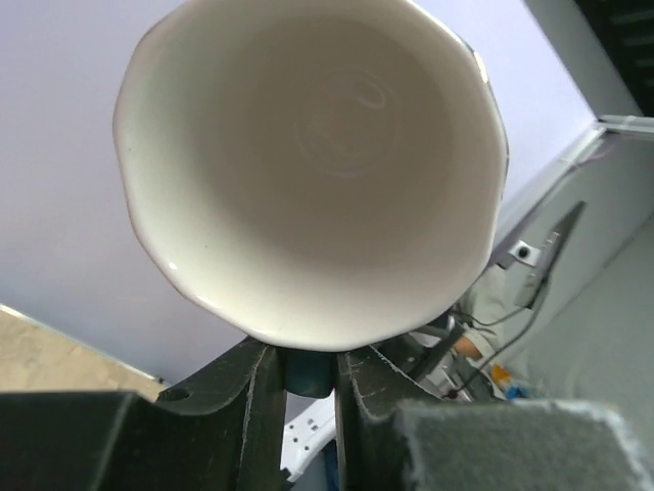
Give the depth of the point at [119, 354] relative to the camera. Report lengths in m.
=> From where the picture was taken, the point at [119, 354] is about 0.74 m away.
Give the depth of the point at [631, 65] relative to the camera. Report lengths in m.
=> From where the picture was taken, the point at [631, 65] is about 2.19 m away.
Give the depth of the point at [639, 423] relative to the camera. Report lengths in m.
=> From where the picture was taken, the point at [639, 423] is about 2.07 m away.
Give the depth of the point at [63, 474] relative to the camera. Report lengths in m.
=> From where the picture was taken, the point at [63, 474] is about 0.03 m away.
Give the depth of the point at [567, 89] relative to the camera. Report lengths in m.
=> From where the picture was taken, the point at [567, 89] is about 0.74 m away.
